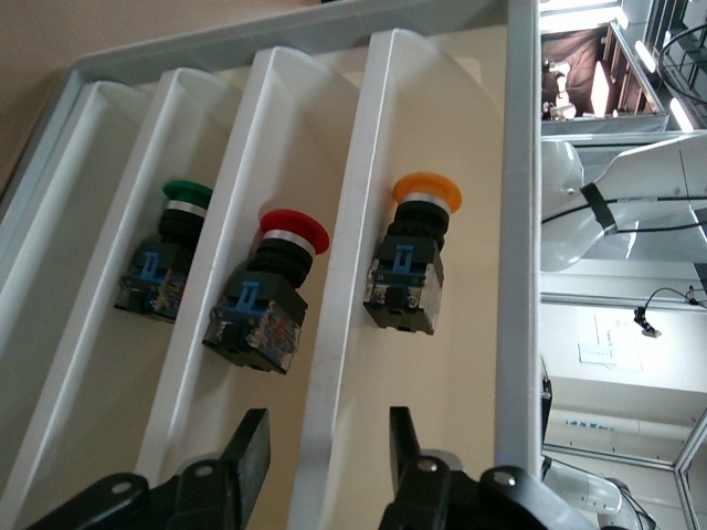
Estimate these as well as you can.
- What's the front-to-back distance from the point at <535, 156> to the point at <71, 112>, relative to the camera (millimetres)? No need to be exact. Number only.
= 114
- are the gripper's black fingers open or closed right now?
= open
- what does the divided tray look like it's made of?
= light-coloured plastic
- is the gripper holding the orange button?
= no, the orange button is lying in its compartment, not in the gripper.
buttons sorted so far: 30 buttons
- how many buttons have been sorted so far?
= 30 buttons have been sorted so far.
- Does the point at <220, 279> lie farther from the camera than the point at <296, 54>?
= Nope
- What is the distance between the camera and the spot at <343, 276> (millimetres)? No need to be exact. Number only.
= 178
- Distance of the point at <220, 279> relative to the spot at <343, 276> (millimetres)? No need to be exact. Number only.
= 60
